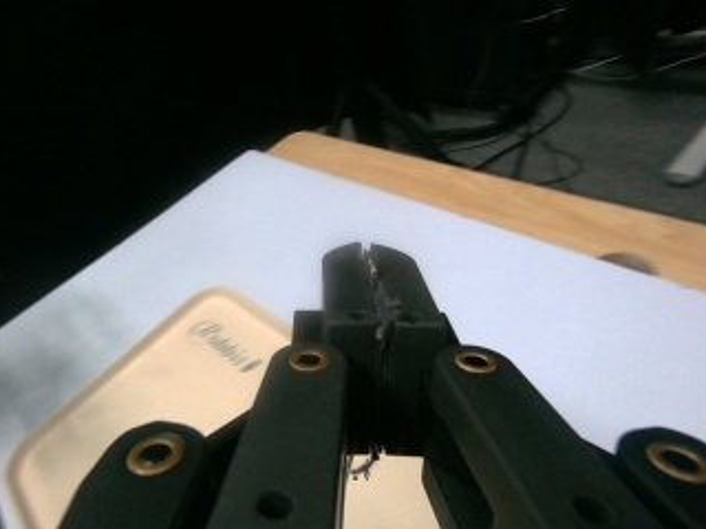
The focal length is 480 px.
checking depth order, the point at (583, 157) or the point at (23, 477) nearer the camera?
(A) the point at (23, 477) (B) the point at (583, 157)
(A)
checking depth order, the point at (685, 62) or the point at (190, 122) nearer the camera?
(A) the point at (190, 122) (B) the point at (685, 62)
(A)
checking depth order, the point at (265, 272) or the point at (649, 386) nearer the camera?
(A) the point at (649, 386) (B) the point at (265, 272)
(A)
